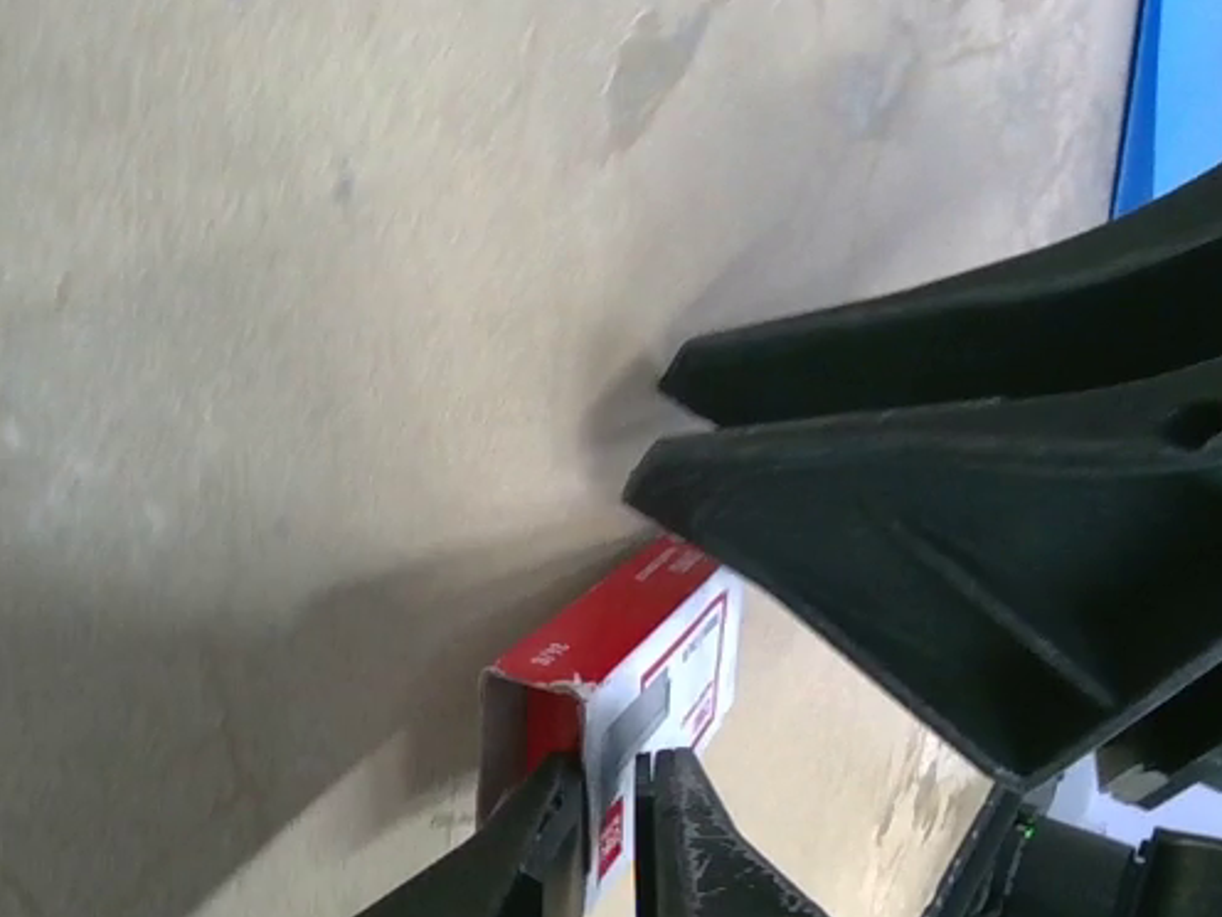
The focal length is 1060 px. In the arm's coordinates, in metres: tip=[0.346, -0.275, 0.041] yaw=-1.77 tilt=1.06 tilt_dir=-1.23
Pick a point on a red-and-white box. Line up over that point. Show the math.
Red-and-white box: pixel (609, 688)
Where the gripper would land: (455, 713)
Error right in the picture ~ -0.002 m
Error up in the picture ~ 0.013 m
Picture right, in the arm's axes = (cos(yaw), sin(yaw)) = (cos(-1.77), sin(-1.77)) = (-0.198, -0.980)
Picture up, in the arm's axes = (-sin(yaw), cos(yaw)) = (0.980, -0.198)
Move = error right * picture right + error up * picture up = -0.002 * (-0.198, -0.980) + 0.013 * (0.980, -0.198) = (0.013, -0.001) m
Target = tip + move = (0.346, -0.275) + (0.013, -0.001) = (0.359, -0.276) m
Distance to move = sqrt(0.013**2 + (-0.001)**2) = 0.013 m
Lined up before the move (within 0.02 m)? 0.013 < 0.02, so yes
